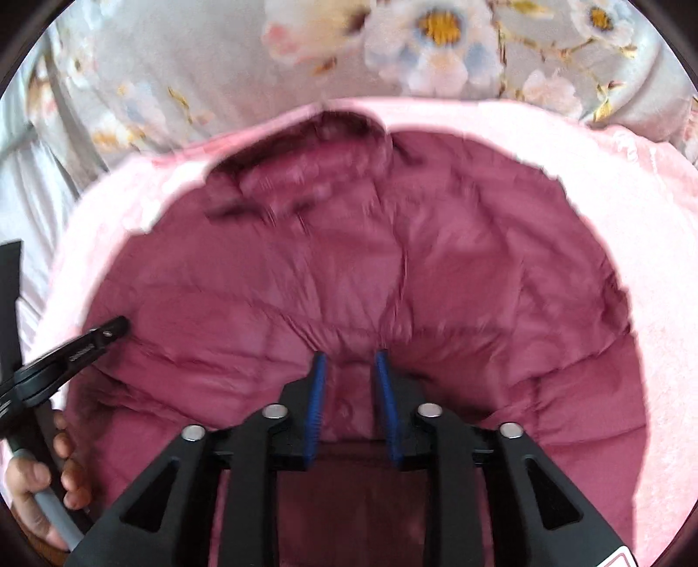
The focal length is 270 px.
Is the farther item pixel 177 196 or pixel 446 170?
pixel 177 196

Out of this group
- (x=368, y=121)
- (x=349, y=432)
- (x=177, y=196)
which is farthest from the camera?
(x=177, y=196)

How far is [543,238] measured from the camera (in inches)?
5.37

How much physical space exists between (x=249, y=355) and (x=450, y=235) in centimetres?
14.1

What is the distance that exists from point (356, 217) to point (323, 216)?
0.027 metres

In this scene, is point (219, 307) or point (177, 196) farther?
point (177, 196)

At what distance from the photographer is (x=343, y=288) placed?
0.533 ft

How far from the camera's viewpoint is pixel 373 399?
118 millimetres

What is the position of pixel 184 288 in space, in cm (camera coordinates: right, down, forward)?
(-14.1, -0.4, 19.9)

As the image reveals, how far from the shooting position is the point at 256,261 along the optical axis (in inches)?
7.95

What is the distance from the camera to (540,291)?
128 millimetres

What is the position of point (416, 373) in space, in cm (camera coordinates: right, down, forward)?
(3.1, 3.8, 12.1)

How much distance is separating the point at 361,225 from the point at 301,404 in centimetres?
12.9

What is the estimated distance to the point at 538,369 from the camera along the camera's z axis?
105 millimetres

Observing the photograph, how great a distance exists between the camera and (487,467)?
0.064 metres

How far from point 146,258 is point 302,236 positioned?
0.213 m

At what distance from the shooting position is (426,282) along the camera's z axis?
0.151 m
